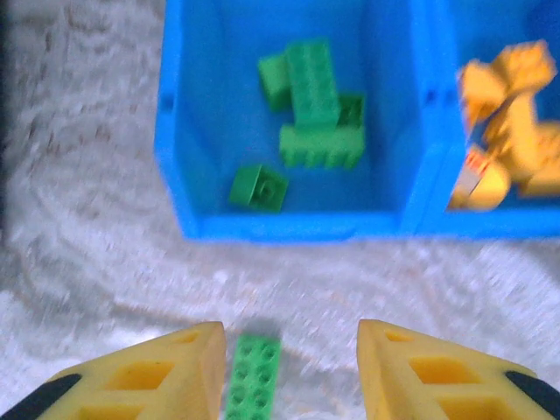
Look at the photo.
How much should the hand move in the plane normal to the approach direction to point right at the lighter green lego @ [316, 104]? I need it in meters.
0.020 meters to the right, 0.034 meters up
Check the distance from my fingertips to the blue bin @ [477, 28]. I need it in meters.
0.348 meters
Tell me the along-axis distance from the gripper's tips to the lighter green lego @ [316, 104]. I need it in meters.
0.188 meters
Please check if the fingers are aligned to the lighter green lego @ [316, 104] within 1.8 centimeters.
nope
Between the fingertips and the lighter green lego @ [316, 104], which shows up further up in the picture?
the lighter green lego @ [316, 104]
